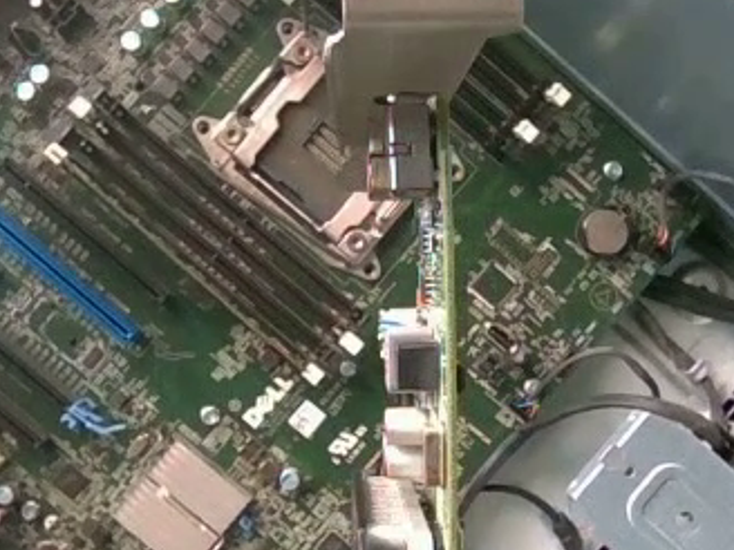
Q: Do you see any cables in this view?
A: Yes, dark ones on the right.
Q: The point at [513, 441] is how far from the camera?
A: 37.3cm, roughly.
Q: Estimate the camera's range to the processor socket located at [287, 139].
A: Close to 38.2cm.
Q: Looking at this photo, what's the depth of the motherboard located at [95, 186]?
A: Looks like 35.6cm.
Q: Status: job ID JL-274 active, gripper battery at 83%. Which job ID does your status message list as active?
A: It's JL-274.
Q: dist the processor socket located at [287, 139] to the motherboard located at [95, 186]?
A: The distance is about 8.2cm.
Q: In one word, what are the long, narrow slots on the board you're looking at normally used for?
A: Expansion
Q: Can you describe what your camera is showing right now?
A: I see the inside of a computer with a green circuit board, a second board held upright on edge in front of it, and some dark cables and a metal box at the lower right.
